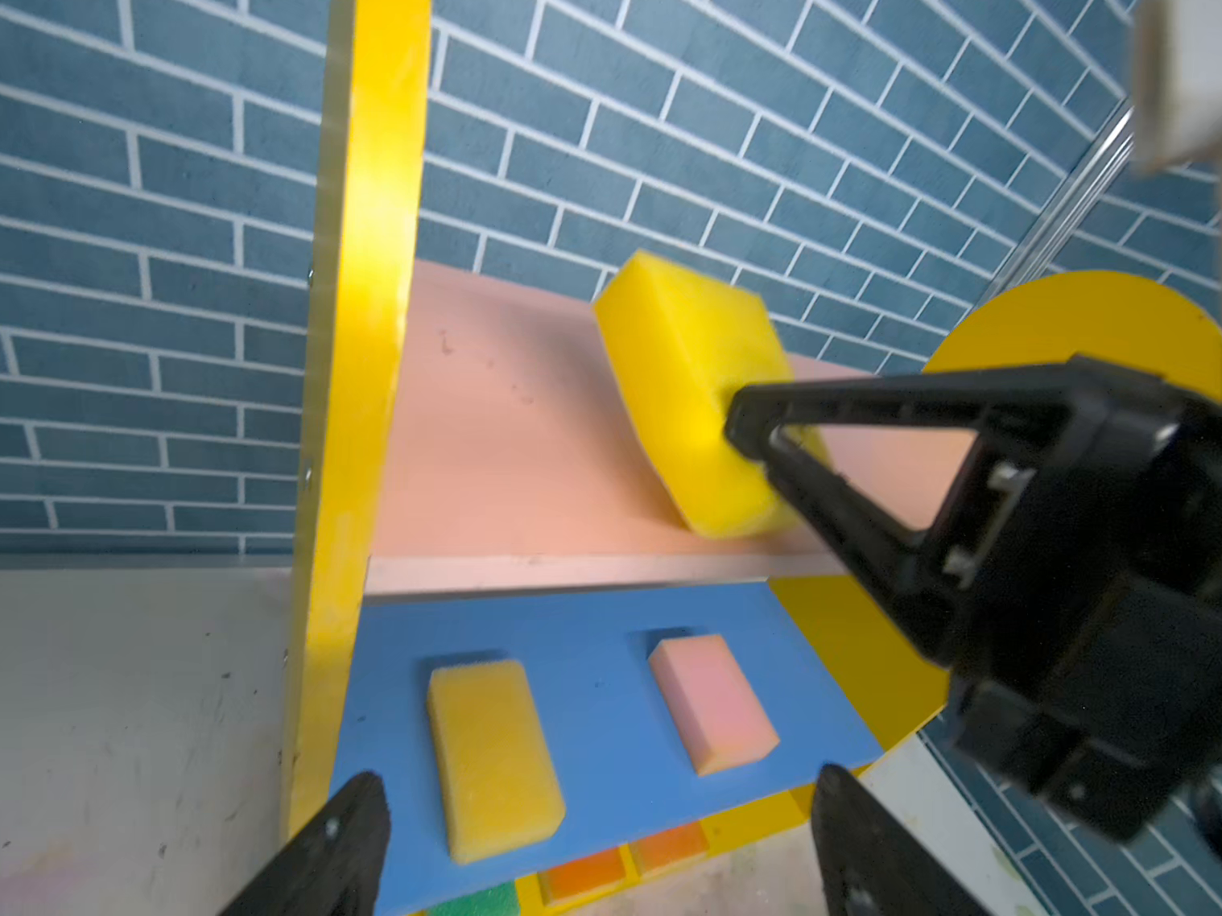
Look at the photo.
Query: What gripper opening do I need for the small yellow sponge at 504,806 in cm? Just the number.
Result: 7.1
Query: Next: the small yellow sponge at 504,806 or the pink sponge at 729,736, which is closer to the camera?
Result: small yellow sponge
